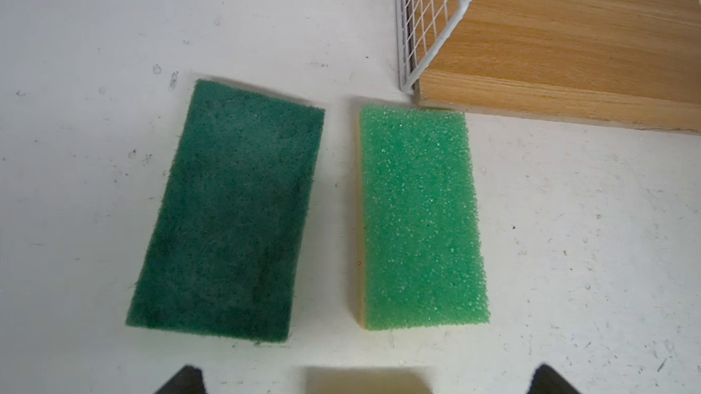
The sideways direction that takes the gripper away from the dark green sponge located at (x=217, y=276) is right.
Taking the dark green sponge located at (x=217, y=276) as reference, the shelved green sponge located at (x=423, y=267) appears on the right side in the photo.
